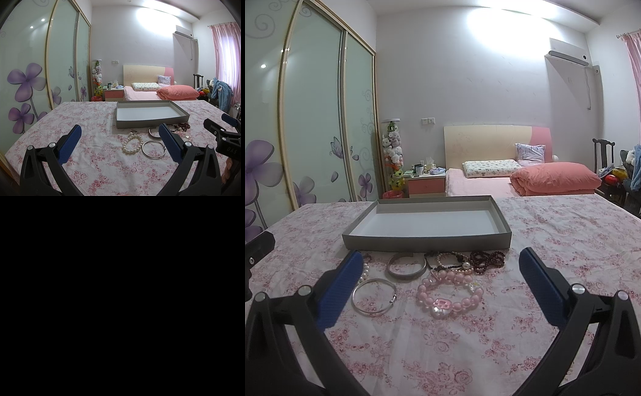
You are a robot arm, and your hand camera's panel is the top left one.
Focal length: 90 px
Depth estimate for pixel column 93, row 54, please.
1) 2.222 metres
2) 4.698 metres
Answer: 1
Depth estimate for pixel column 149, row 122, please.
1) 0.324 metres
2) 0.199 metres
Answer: 1
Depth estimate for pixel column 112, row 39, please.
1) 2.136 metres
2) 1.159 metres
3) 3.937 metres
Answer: 1
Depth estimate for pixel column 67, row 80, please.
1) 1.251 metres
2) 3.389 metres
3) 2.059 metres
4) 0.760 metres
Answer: 1
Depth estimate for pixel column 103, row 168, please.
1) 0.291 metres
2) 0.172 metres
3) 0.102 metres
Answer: 2
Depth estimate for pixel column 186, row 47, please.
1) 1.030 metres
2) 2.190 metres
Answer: 2
